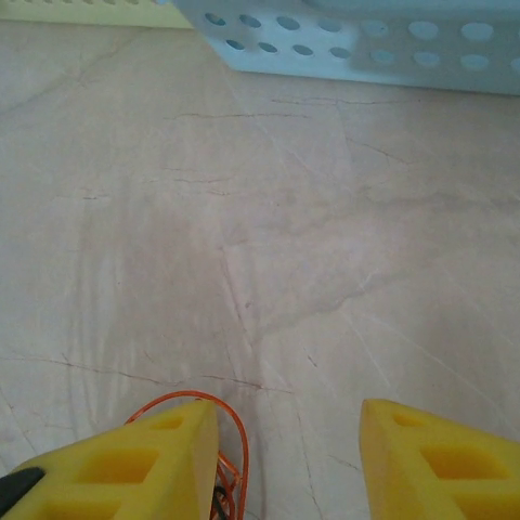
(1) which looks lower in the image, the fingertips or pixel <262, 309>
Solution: The fingertips
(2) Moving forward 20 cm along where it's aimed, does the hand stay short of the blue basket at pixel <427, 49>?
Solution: No
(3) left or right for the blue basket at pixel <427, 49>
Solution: Right
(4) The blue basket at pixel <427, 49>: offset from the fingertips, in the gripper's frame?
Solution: 4.3 cm to the right; 7.4 cm up; 7.8 cm forward
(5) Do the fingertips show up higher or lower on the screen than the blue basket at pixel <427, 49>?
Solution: Lower
